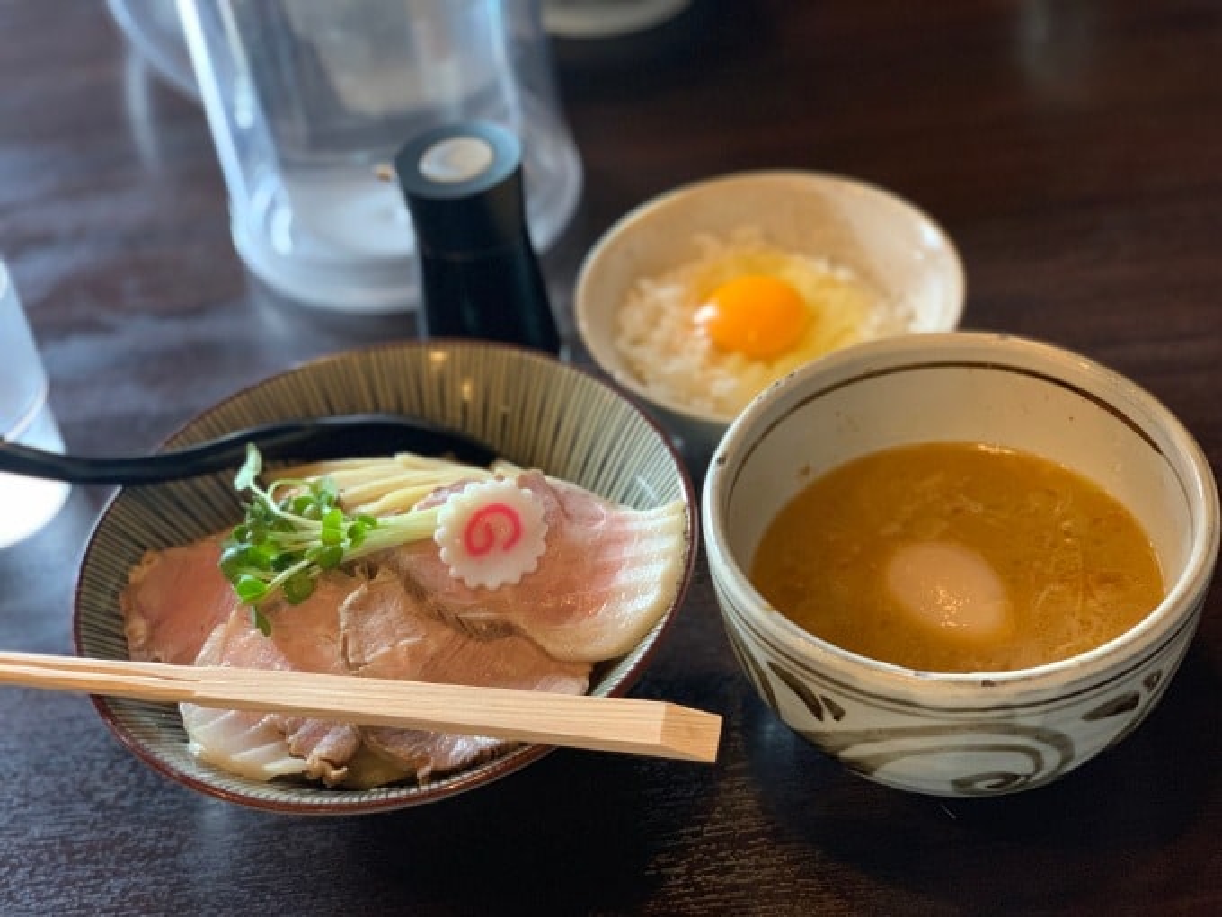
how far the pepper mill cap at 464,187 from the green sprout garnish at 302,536 ~6.0 inches.
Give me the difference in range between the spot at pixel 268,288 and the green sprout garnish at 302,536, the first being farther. ~8.9 inches.
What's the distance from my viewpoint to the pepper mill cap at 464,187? ~28.8 inches.
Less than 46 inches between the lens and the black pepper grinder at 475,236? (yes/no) Yes.
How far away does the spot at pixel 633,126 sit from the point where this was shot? ~37.9 inches.
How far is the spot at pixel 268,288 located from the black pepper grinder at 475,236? ~6.8 inches.
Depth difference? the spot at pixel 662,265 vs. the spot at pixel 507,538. ~7.5 inches.
